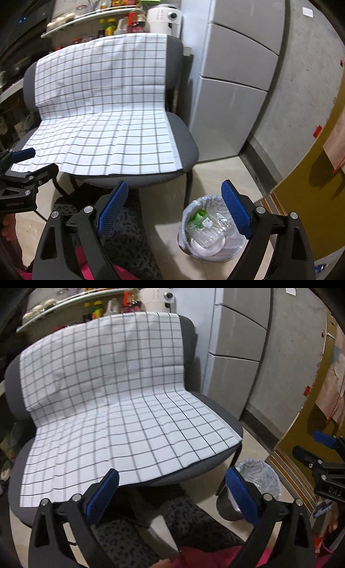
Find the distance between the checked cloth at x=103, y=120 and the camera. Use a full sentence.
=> The checked cloth at x=103, y=120 has a depth from the camera of 46.9 cm.
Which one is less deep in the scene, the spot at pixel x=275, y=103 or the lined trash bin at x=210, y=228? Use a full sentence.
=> Looking at the spot at pixel x=275, y=103 and the lined trash bin at x=210, y=228, what sits nearer the lens is the lined trash bin at x=210, y=228.
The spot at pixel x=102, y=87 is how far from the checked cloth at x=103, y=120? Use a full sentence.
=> Going straight from the checked cloth at x=103, y=120 to the spot at pixel x=102, y=87 covers 15.5 cm.
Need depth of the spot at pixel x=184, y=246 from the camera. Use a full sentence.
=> The distance from the camera to the spot at pixel x=184, y=246 is 35.9 cm.
